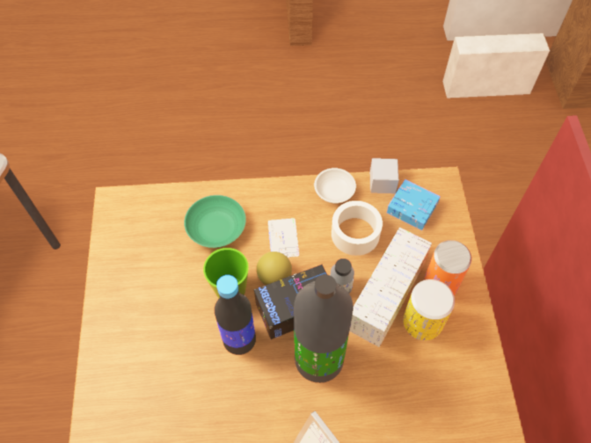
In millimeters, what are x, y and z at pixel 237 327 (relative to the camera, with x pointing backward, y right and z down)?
(-1038, -92, 171)

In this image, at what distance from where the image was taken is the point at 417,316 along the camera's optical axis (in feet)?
3.57

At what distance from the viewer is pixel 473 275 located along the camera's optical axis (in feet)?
4.02

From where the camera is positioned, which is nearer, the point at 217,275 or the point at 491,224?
the point at 217,275

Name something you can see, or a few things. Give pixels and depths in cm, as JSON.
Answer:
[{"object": "can", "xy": [428, 309], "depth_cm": 107.2}, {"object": "bottle", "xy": [234, 317], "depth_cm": 101.8}, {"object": "cup", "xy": [225, 266], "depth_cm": 119.4}]

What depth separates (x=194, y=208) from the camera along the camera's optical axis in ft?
4.20

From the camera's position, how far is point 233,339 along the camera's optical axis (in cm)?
108.1

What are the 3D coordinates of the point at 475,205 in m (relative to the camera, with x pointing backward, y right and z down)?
(-2.200, 0.625, -0.057)

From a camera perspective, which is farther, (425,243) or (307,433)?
(425,243)

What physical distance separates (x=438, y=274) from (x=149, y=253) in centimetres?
55.0

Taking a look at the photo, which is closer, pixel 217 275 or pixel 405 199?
pixel 217 275

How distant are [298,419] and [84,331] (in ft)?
1.37

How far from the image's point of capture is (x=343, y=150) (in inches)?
91.41

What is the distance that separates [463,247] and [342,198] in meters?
0.29

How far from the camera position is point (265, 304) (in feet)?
3.70

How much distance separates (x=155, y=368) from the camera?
113.7 centimetres

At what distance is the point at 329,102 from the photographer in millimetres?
2439

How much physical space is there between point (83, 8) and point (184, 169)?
94.9 centimetres
